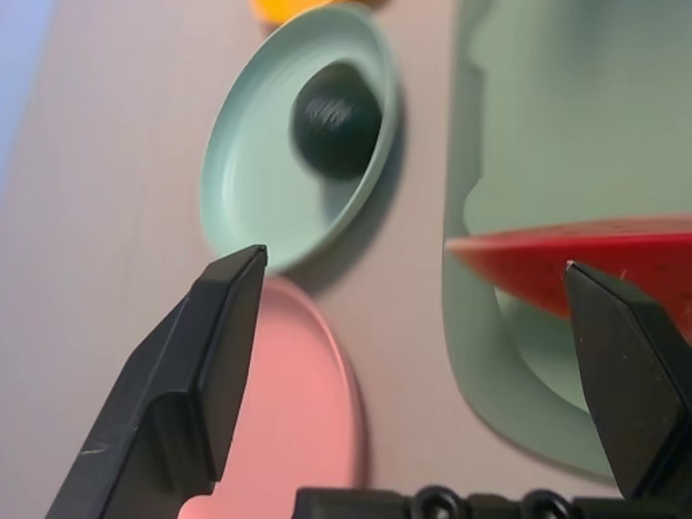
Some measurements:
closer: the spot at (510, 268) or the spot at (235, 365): spot at (235, 365)
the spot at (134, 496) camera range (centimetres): 7.3
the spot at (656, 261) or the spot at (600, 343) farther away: spot at (656, 261)
